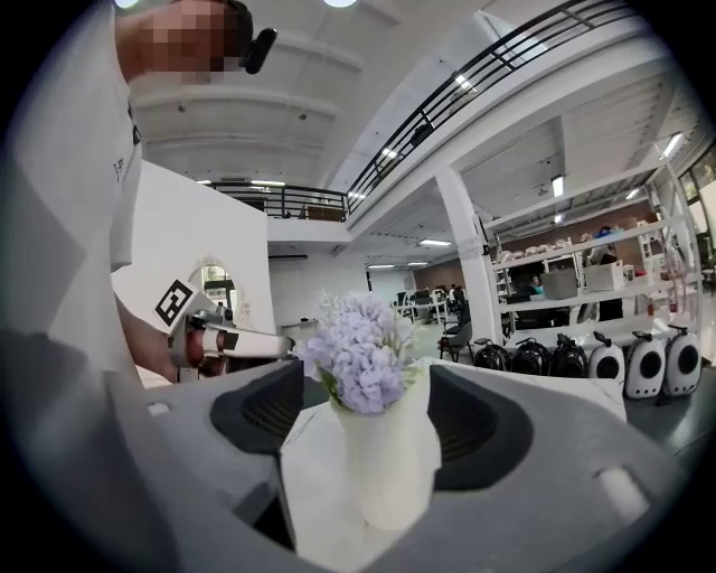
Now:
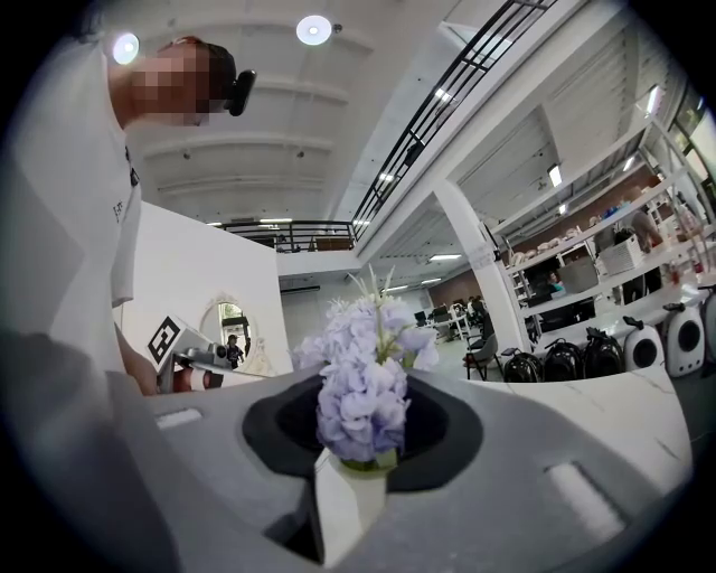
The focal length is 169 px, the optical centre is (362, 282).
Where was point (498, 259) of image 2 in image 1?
[486, 253]
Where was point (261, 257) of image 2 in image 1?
[252, 222]
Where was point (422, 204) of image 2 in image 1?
[421, 187]
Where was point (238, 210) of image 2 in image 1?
[230, 169]
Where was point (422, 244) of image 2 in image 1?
[414, 226]
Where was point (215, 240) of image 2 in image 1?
[205, 200]
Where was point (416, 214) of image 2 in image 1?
[414, 196]
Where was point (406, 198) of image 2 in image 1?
[406, 178]
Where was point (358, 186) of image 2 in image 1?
[358, 157]
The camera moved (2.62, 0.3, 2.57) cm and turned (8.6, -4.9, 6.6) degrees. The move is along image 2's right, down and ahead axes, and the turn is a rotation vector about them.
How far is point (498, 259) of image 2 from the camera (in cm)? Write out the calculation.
Match in image 1: (486, 253)
Lens distortion: too large to triangulate
Depth ≈ 132.0 cm
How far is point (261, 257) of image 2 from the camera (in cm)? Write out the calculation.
Match in image 1: (252, 222)
Lens distortion: too large to triangulate
Depth ≈ 154.7 cm
